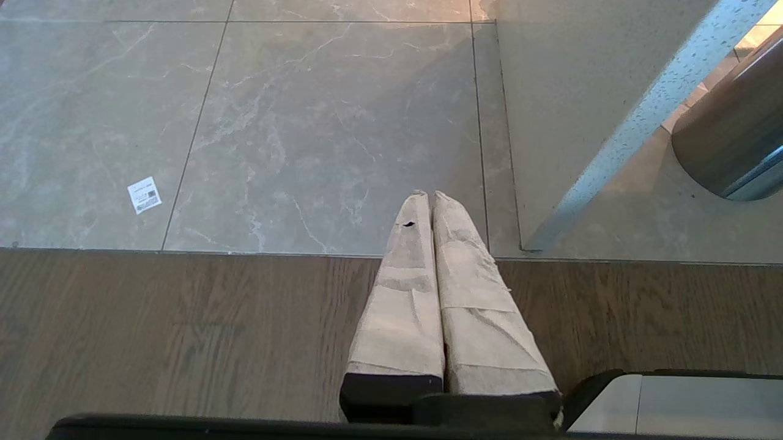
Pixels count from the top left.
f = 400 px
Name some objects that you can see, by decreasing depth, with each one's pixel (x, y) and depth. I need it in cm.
1. white paper label: [144, 194]; 79.6 cm
2. shiny metal cylinder: [730, 142]; 69.7 cm

